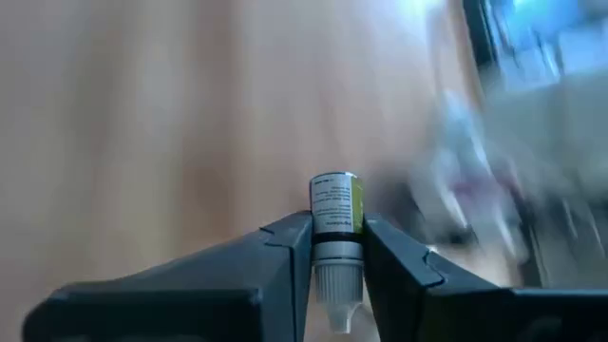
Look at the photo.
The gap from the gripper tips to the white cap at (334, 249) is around 1.6 centimeters.
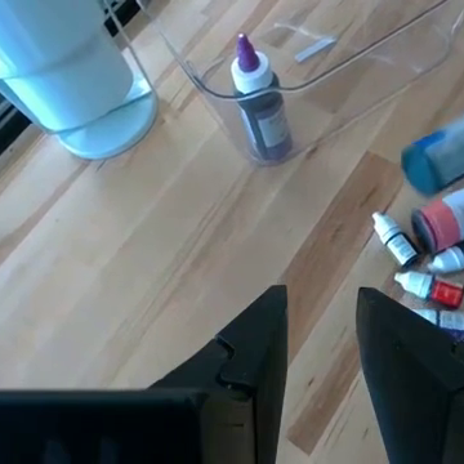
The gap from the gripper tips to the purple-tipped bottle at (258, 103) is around 23.9 centimeters.
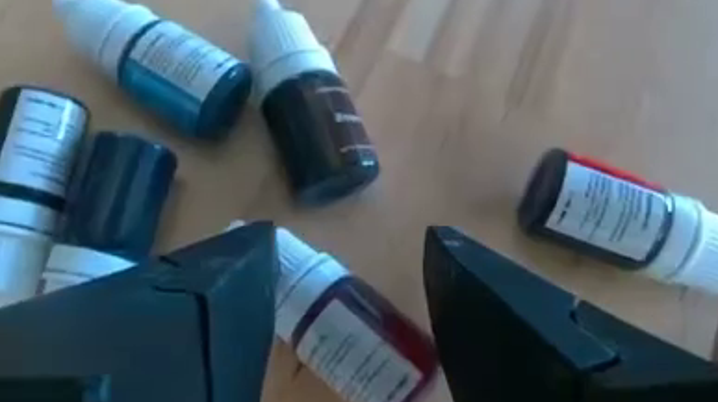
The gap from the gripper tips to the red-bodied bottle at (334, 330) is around 1.5 centimeters.
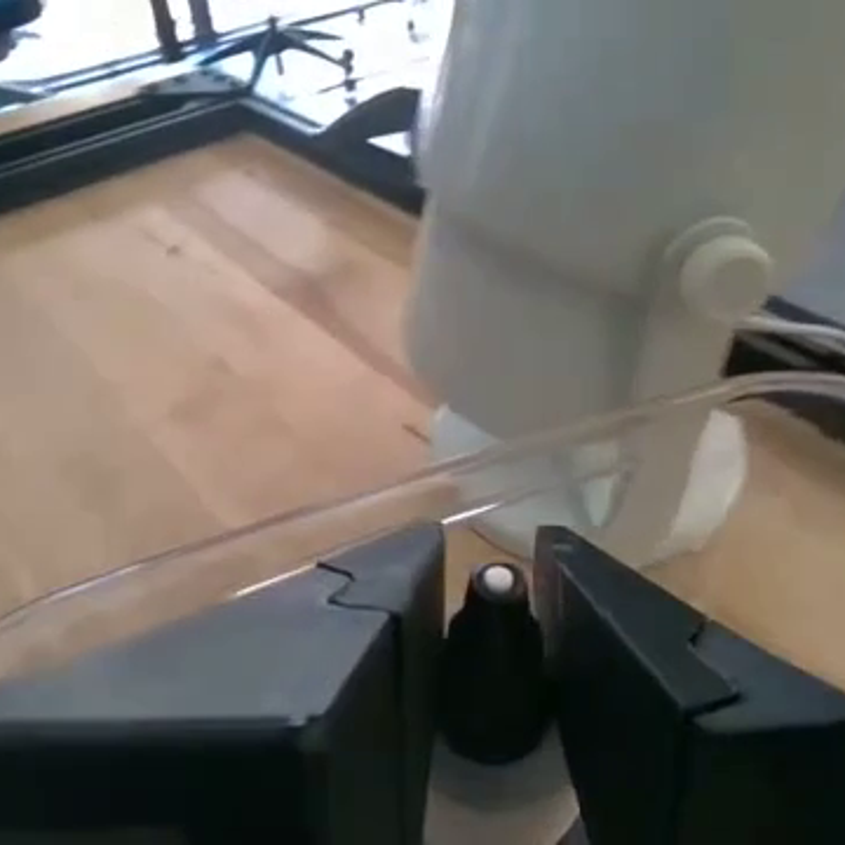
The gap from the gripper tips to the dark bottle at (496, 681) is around 2.5 centimeters.
